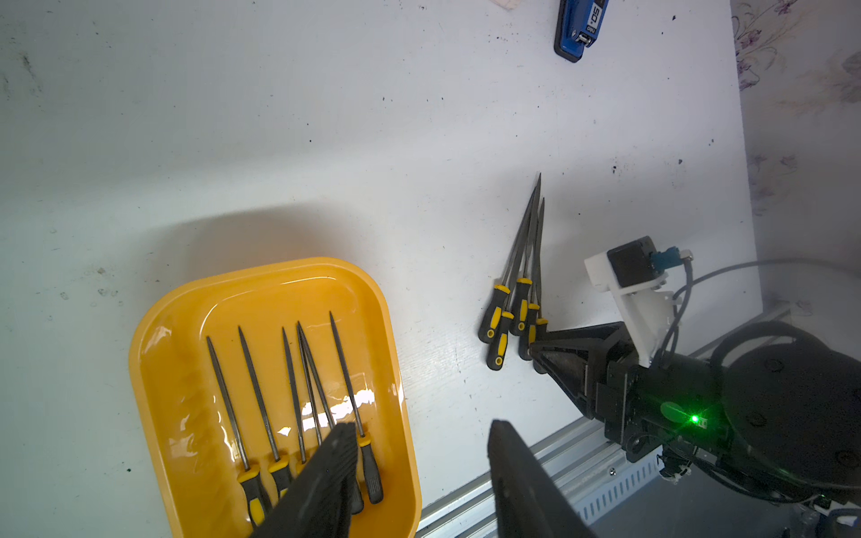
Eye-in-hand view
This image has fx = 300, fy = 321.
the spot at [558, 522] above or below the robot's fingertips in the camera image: below
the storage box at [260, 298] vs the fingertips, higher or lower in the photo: higher
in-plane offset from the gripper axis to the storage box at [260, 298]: left by 14.5 cm, then down by 5.7 cm
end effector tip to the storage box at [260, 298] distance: 22.5 cm
